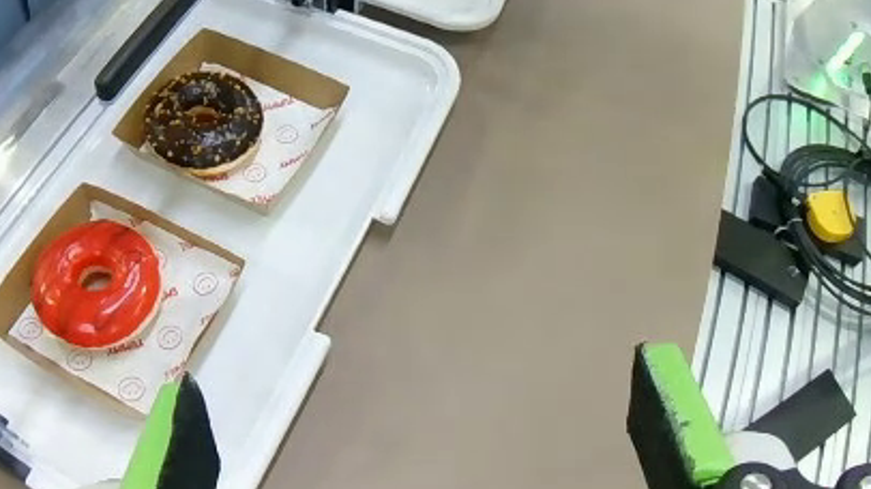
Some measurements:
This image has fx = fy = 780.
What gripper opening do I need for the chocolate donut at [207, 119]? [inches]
I'd estimate 3.5 in.

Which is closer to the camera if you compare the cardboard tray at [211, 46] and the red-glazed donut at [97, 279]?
Going with the red-glazed donut.

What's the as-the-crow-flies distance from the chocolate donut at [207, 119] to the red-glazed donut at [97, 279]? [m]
About 0.152 m, straight-line.

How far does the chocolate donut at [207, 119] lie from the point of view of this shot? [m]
Roughly 0.589 m.

